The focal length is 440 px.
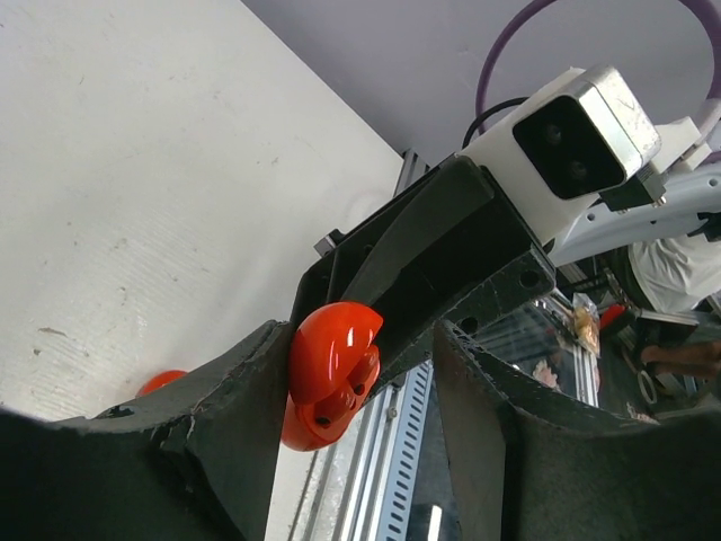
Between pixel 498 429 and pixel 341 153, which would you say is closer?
pixel 498 429

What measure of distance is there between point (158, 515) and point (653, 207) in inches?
15.69

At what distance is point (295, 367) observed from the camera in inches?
5.33

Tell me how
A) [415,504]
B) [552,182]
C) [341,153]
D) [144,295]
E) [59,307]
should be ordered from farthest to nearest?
[341,153], [415,504], [144,295], [59,307], [552,182]

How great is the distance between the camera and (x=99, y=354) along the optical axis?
0.317 m

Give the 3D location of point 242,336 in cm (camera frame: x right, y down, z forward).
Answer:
(-10.7, 5.6, 39.9)

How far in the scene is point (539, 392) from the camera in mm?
85

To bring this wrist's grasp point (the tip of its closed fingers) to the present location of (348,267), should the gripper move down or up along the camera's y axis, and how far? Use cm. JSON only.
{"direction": "up", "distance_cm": 2.2}

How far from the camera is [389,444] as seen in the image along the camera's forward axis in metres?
0.469

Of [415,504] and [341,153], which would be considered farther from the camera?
[341,153]

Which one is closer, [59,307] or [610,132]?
[610,132]

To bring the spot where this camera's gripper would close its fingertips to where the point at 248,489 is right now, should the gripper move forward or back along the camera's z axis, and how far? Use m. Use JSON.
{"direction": "back", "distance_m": 0.055}

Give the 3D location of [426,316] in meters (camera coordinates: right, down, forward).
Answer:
(0.028, 0.018, 0.192)

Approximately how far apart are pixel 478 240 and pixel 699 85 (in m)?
0.559

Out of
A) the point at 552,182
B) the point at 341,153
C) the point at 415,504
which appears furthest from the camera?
the point at 341,153

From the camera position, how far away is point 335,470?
0.414m

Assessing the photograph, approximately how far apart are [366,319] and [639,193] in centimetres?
12.0

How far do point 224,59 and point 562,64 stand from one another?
1.406 ft

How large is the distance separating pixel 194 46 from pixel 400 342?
1.532ft

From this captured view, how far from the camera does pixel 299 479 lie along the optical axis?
38.5cm

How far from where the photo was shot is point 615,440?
43 millimetres

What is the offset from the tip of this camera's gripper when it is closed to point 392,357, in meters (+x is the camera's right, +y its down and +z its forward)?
(0.013, 0.016, 0.031)

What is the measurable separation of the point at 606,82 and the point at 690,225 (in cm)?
29.6

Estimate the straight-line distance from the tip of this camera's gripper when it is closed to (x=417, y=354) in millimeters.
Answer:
45

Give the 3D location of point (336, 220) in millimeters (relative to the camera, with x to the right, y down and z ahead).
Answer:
(-30, -67, 544)

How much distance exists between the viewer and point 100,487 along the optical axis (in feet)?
0.159

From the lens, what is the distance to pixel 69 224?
0.336 m
